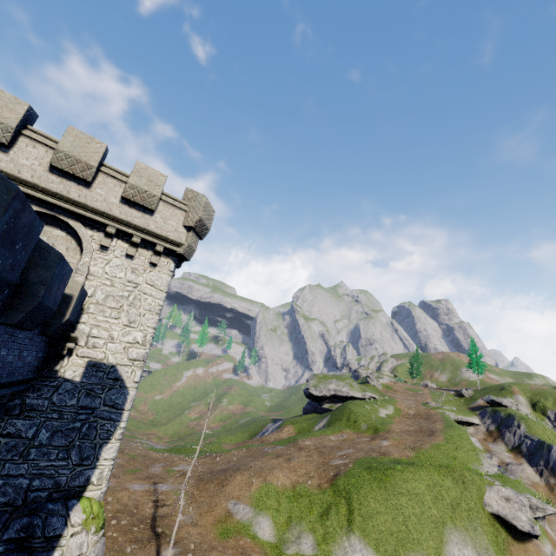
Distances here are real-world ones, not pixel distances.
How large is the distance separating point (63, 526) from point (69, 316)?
6.57 meters

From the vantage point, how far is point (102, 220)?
11.3 meters

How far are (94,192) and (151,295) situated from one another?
4.78m

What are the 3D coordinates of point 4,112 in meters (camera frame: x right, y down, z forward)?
(-9.52, -5.77, 9.69)

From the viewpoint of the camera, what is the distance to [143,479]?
2333 cm

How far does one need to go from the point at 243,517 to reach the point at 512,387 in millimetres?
55191

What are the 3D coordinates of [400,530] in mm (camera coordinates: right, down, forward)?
(8671, 17929, 19750)

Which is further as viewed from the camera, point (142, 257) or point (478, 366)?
point (478, 366)

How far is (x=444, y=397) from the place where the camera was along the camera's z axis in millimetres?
54438

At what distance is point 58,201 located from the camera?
1060cm

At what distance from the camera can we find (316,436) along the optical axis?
1334 inches

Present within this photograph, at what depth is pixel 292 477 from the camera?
24.4m

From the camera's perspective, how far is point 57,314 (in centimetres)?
872

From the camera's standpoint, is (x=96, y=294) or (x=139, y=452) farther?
(x=139, y=452)

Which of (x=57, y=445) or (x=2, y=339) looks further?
(x=57, y=445)

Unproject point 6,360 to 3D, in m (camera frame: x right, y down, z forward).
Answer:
(-6.61, 2.02, 6.77)

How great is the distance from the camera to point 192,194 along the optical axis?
13.9 meters

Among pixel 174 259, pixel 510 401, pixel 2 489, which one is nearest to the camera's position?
pixel 2 489

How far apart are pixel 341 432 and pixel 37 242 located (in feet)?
123

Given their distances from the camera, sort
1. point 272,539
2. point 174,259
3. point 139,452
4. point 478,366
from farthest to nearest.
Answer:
point 478,366, point 139,452, point 272,539, point 174,259

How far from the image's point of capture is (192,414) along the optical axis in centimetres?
7762

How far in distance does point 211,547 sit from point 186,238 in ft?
61.8

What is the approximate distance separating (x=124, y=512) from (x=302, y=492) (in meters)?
13.1
